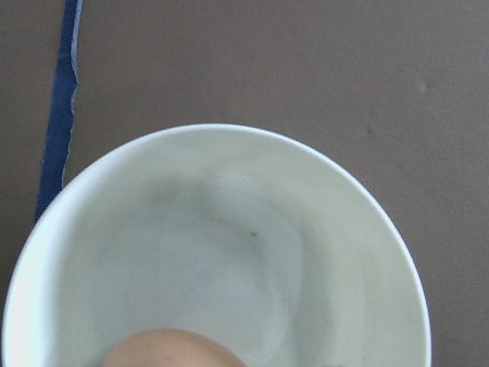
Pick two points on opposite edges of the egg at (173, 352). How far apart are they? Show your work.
Real size ≈ 4.2 cm
Opposite edges: (111, 352), (229, 352)
Apparent size = 229 − 111 = 118 px
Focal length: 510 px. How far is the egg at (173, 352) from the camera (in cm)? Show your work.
Depth = focal length × real size ÷ apparent size = 510 × 4.2 ÷ 118 = 18.2 cm
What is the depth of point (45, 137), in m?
0.196
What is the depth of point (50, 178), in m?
0.194
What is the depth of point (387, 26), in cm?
20.0
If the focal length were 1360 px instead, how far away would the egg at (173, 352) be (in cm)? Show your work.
Depth = focal length × real size ÷ apparent size = 1360 × 4.2 ÷ 118 = 48.4 cm
